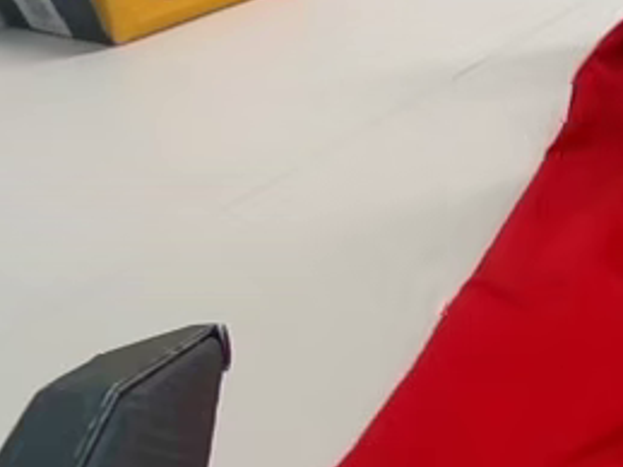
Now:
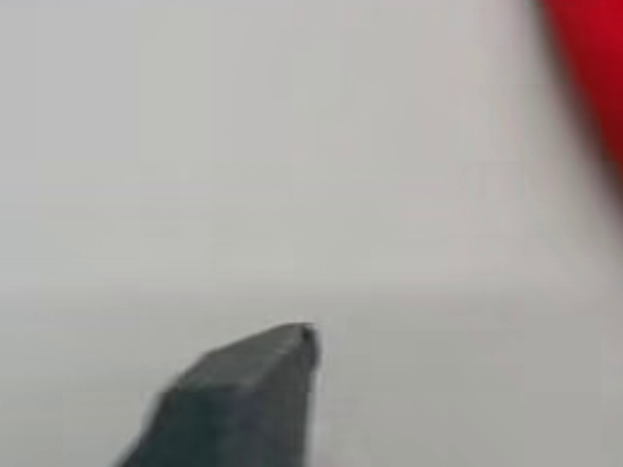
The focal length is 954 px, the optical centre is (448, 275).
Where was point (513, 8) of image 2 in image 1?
hidden
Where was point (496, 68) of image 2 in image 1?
hidden
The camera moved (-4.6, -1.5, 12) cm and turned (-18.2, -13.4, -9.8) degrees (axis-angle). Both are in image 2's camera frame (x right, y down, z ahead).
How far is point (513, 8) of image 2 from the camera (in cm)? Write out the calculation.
Match in image 1: hidden, so can't triangulate
Depth ≈ 17.8 cm
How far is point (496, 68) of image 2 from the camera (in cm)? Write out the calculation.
Match in image 1: hidden, so can't triangulate
Depth ≈ 16.5 cm
